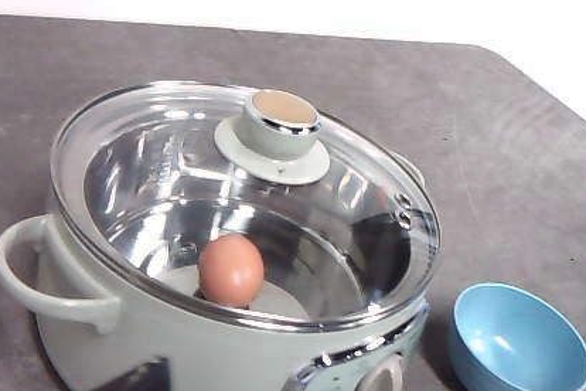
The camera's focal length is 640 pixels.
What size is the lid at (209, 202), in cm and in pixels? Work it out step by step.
Actual span ≈ 24.0 cm
Edges: (54, 187), (437, 226)
Apparent span = √((437 - 54)² + (226 - 187)²) = 385 px
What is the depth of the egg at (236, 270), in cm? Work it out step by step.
Actual span ≈ 4.2 cm
Edges: (198, 270), (263, 270)
Apparent span = 263 - 198 = 65 px
Distance from the camera = focal length · actual span / apparent span = 640 · 4.2 / 65 = 41.4 cm
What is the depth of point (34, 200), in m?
0.522
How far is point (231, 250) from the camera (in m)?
0.423
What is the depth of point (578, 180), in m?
0.898
